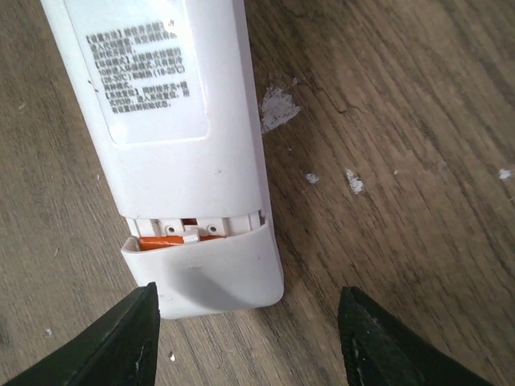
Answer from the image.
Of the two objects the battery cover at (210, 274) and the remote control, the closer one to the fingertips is the battery cover.
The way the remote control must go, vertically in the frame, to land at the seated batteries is down.
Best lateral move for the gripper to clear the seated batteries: right.
